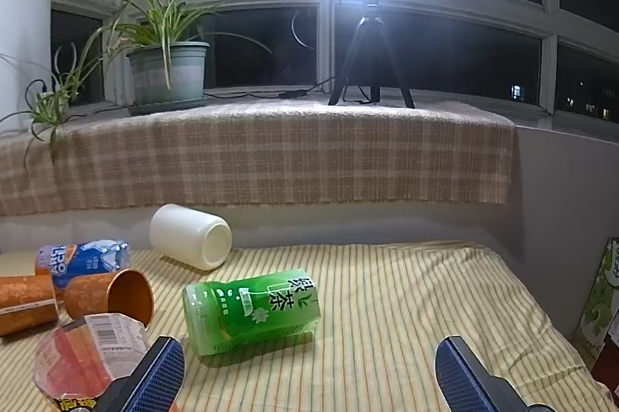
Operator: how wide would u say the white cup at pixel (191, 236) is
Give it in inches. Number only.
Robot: 2.8
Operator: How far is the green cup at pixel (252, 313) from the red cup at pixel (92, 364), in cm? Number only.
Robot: 14.3
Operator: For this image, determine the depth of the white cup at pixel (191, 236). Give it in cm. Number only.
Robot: 42.8
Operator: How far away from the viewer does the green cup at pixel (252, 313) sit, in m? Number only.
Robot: 0.303
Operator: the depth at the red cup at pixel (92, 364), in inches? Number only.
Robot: 7.6
